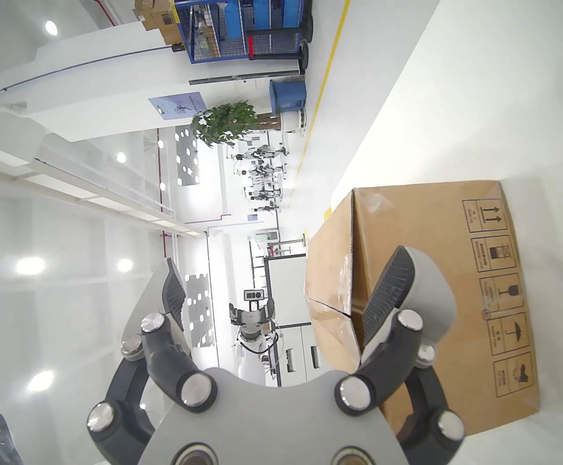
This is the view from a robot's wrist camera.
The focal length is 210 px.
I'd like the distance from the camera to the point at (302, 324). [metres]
1.044 m
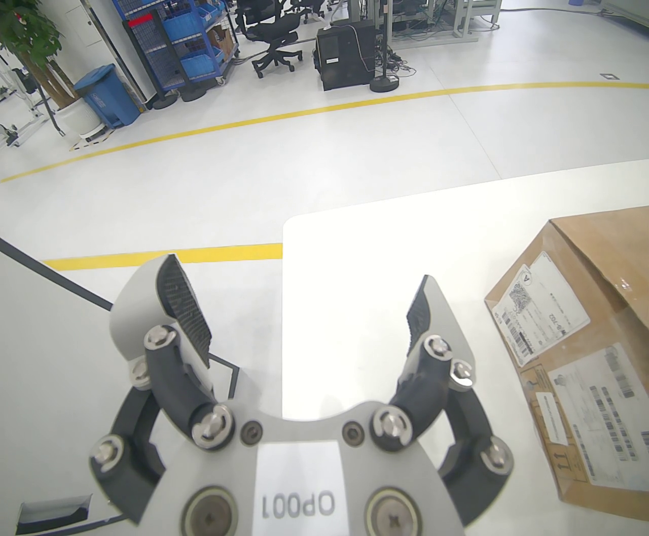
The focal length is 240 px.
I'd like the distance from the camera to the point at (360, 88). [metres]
2.124 m
